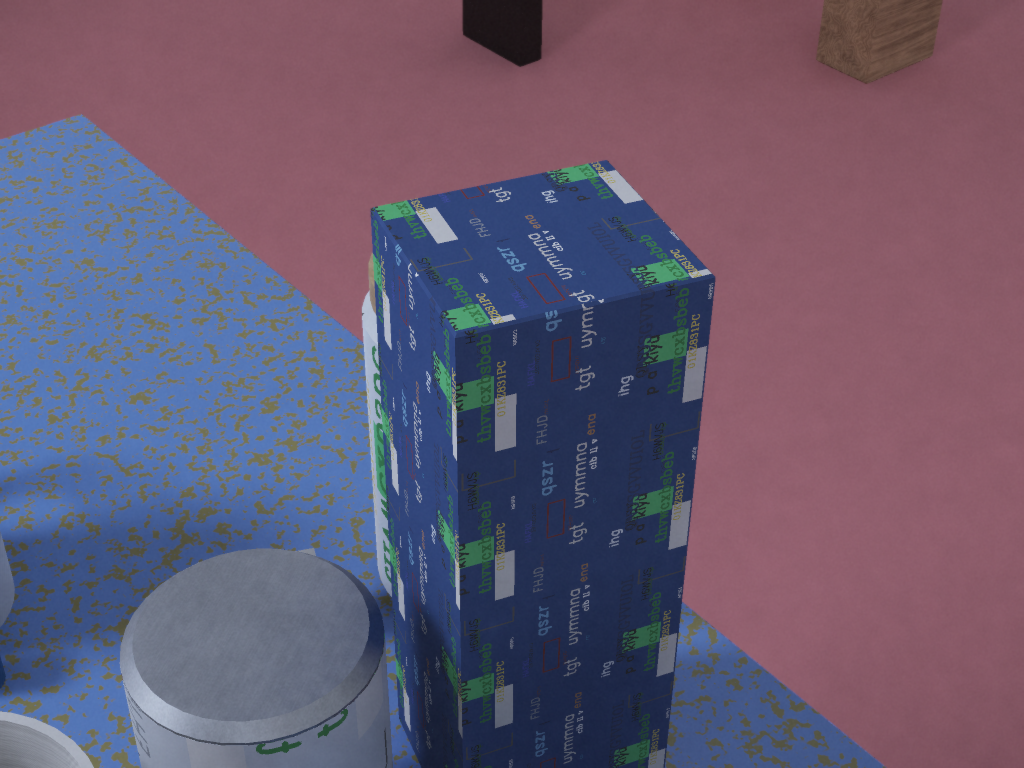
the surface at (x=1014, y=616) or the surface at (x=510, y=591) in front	The surface at (x=510, y=591).
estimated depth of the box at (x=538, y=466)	0.414 metres.
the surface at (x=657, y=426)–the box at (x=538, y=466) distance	0.035 metres.
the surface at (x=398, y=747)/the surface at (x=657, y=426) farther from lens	The surface at (x=398, y=747).
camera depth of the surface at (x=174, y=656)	0.430 metres.
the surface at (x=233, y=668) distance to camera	0.426 metres.
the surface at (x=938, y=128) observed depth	2.716 metres.
